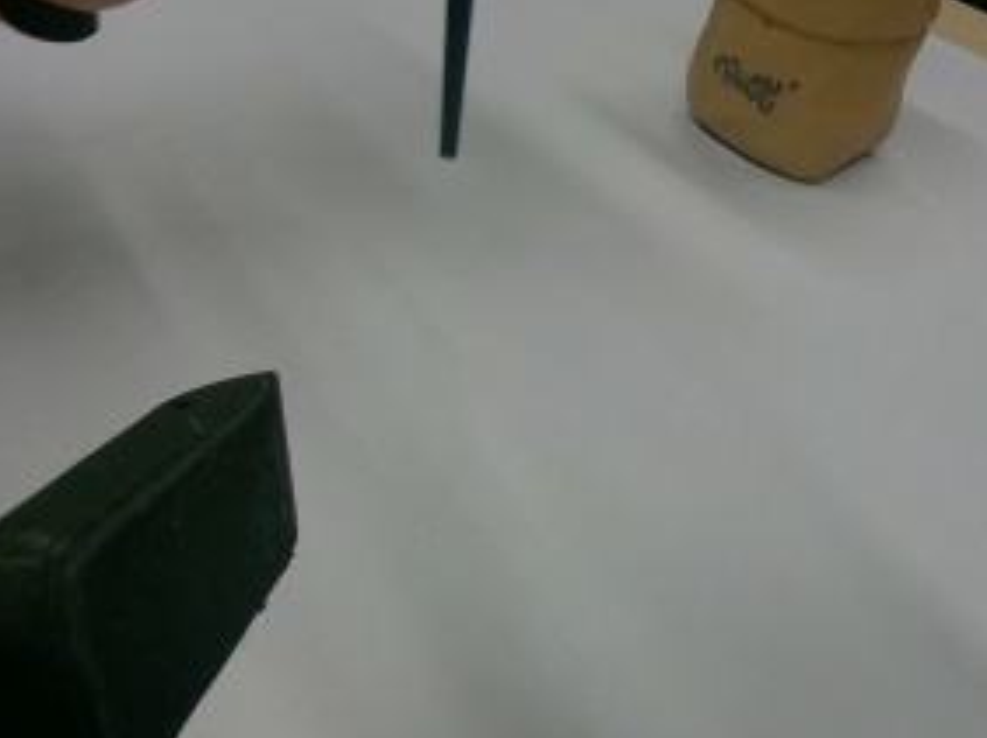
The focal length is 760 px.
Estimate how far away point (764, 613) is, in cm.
17.7
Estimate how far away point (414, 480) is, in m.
0.197
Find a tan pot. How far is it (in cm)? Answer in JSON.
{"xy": [824, 12], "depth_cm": 25.0}
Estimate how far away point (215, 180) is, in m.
0.281
